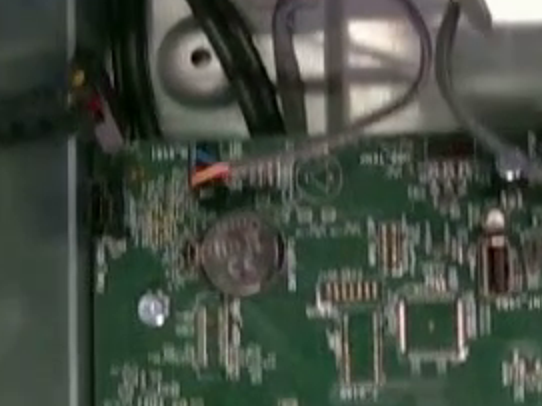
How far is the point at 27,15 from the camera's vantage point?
0.192 meters

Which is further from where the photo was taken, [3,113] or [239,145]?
[239,145]

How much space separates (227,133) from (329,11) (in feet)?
0.148

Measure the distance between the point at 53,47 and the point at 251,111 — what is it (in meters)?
0.052

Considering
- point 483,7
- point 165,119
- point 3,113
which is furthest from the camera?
point 165,119

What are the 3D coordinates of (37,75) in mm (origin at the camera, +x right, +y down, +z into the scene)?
(-54, -30, 196)

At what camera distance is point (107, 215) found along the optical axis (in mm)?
211

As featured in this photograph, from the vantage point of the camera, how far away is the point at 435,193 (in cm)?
20.3

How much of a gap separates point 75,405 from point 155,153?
0.221ft

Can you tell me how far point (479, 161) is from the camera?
0.659 ft

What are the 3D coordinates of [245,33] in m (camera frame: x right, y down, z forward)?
(-0.007, -0.048, 0.226)

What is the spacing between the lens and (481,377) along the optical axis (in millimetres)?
200

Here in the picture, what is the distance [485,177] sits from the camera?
20.1cm

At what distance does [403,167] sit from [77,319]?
0.302 ft

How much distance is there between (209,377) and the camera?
213 mm

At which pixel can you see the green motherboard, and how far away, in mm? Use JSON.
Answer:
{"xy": [425, 345], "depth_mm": 203}

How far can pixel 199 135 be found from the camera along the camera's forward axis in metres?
0.231

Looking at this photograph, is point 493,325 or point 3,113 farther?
point 493,325
